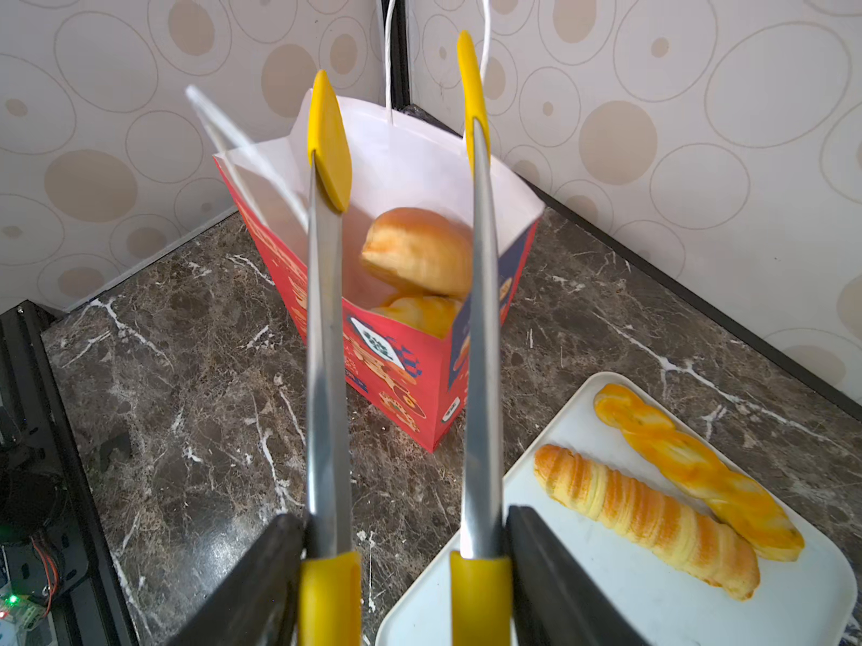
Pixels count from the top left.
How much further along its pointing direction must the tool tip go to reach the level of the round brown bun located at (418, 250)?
18.2 centimeters in the pointing direction.
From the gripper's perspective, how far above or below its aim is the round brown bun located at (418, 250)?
Jog 1.7 centimeters up.
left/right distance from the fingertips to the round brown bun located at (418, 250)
Approximately 0.8 centimeters right.
